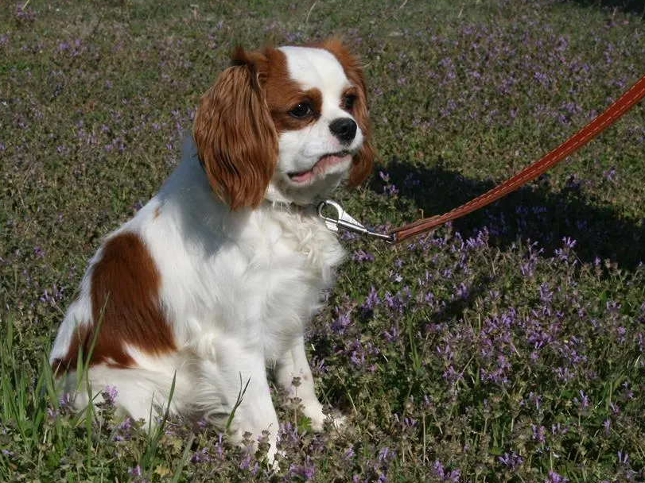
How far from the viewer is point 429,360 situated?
3.66 m

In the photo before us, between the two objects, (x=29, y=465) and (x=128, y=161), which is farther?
(x=128, y=161)

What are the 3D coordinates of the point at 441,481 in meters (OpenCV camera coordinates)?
(0.41, 0.83, 2.95)

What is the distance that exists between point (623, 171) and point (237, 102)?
4.09m

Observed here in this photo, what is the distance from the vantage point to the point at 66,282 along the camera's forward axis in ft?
14.9

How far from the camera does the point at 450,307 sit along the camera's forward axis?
4338mm

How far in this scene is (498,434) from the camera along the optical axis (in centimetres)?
344

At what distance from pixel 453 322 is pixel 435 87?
4.51m

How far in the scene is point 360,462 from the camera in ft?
10.3

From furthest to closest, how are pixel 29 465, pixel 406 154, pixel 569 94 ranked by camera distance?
1. pixel 569 94
2. pixel 406 154
3. pixel 29 465

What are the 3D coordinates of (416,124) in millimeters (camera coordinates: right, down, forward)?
(801, -1003, 7240)

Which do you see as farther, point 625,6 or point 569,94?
point 625,6

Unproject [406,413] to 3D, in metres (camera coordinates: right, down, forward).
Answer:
(0.34, 0.70, 3.45)

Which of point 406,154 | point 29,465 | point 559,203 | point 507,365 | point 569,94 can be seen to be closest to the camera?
point 29,465

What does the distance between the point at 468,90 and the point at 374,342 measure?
15.6 ft

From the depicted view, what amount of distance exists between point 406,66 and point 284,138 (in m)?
5.93

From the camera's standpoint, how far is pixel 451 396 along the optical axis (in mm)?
3454

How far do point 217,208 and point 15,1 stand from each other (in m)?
9.72

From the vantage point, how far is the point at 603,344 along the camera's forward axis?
3.88m

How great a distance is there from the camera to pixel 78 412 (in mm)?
3160

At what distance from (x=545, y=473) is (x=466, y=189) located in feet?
10.0

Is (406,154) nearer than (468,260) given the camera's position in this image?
No

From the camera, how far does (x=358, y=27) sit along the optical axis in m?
11.1
